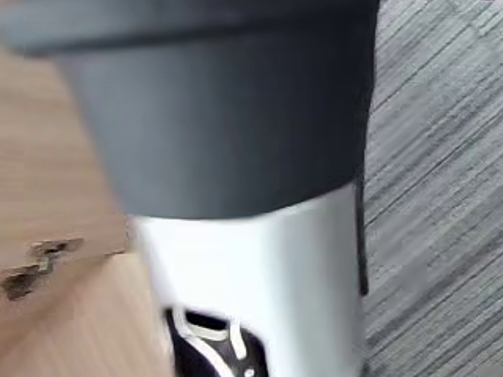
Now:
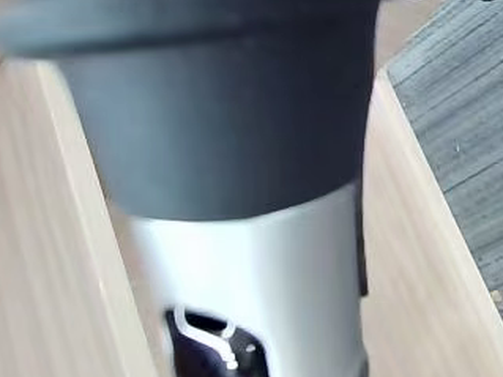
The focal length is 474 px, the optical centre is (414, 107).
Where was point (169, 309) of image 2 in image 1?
on the gripper
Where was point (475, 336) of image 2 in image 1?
out of view
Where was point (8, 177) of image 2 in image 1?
out of view
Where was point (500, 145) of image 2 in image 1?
hidden
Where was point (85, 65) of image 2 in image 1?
on the gripper
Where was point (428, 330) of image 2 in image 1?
out of view
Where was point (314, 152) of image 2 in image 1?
on the gripper
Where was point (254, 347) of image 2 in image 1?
on the gripper
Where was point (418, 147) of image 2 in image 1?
hidden
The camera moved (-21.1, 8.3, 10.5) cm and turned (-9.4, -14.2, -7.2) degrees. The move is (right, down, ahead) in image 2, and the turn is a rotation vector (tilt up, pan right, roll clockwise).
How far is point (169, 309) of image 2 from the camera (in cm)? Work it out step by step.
Match in image 1: it moves with the camera, so can't triangulate
Depth ≈ 5.4 cm
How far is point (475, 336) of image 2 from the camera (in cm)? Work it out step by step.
Match in image 1: out of view, so can't triangulate
Depth ≈ 60.6 cm
